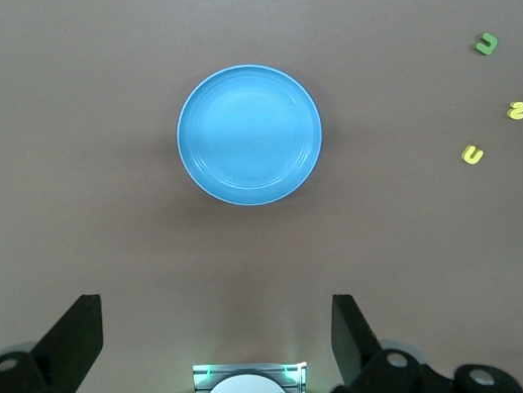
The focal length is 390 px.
(1) So how far away from us is the blue plate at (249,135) in this picture in centimeters? A rough figure will do. Leave out the unit.
Solution: 55
(2) how far left-right is the blue plate relative to the hand
I need it in centimeters. A rough figure will do.
Solution: right: 2
